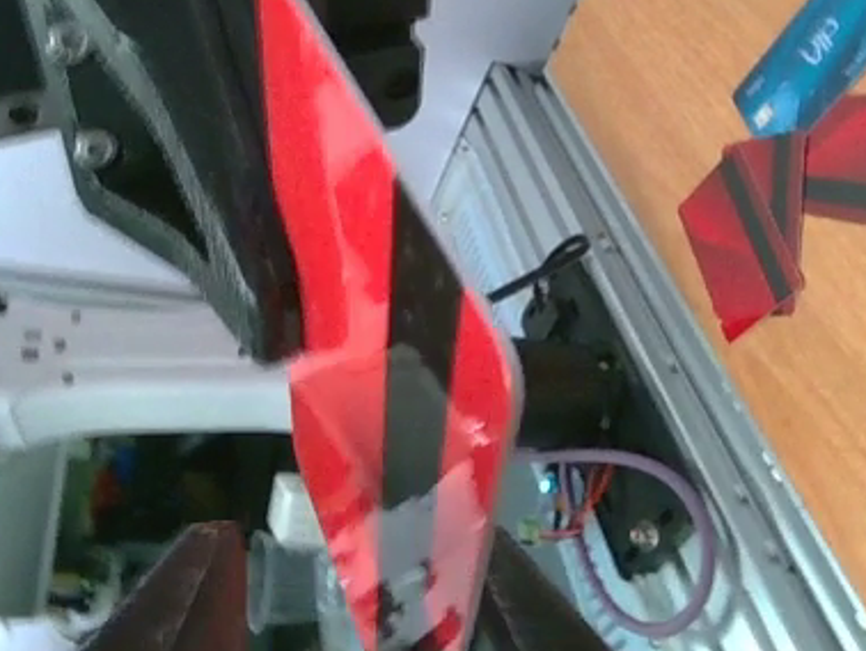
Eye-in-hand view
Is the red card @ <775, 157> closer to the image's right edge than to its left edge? yes
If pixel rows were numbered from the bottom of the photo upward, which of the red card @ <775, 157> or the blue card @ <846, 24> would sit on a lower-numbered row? the red card
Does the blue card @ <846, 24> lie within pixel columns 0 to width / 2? no
